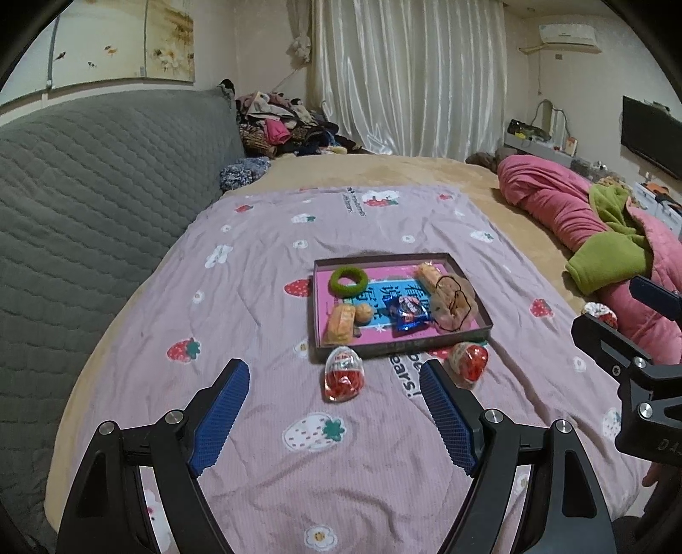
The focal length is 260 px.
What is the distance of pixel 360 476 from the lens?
0.835ft

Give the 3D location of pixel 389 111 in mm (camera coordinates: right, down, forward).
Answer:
(512, -1773, 2101)

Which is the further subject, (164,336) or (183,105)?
(183,105)

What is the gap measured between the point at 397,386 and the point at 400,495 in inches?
6.34

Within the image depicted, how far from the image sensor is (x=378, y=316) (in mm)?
464

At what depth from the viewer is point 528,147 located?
76.08 inches

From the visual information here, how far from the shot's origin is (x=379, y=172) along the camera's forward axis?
1.193 m

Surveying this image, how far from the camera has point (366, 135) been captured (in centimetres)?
220.8

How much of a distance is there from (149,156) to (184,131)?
1.010 ft

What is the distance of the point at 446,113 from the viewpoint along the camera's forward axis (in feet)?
7.108

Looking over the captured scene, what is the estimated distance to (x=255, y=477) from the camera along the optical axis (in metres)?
0.250

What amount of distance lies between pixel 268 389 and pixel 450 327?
12.12 inches

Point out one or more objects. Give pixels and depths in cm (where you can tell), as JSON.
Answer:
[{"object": "yellow snack pack", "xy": [341, 326], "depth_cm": 40.2}, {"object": "blue packet", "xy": [408, 315], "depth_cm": 42.9}, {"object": "shallow dark tray", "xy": [401, 343], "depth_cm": 39.3}, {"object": "lilac strawberry blanket", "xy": [256, 298], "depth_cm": 50.3}, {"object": "grey quilted headboard", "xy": [85, 192]}, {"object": "green ring", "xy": [348, 281]}]

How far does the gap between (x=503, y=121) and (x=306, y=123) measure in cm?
240.8

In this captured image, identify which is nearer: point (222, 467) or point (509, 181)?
point (222, 467)

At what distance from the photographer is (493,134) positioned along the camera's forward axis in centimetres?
231.3

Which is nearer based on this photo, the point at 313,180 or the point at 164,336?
the point at 164,336

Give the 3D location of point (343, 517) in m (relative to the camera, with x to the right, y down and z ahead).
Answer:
(0.007, 0.250, 0.212)
